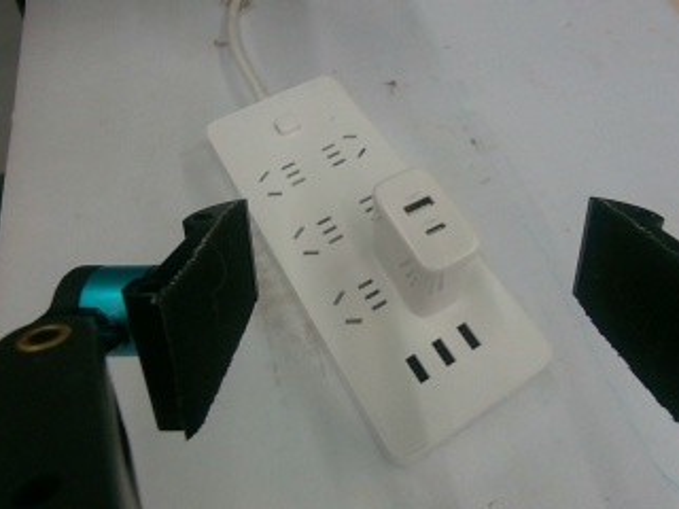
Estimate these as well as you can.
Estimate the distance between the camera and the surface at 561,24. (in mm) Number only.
347
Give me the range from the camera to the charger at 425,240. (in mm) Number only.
193
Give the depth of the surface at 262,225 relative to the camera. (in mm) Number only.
241
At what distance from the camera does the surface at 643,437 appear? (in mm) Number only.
204
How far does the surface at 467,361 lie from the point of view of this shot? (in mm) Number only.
199
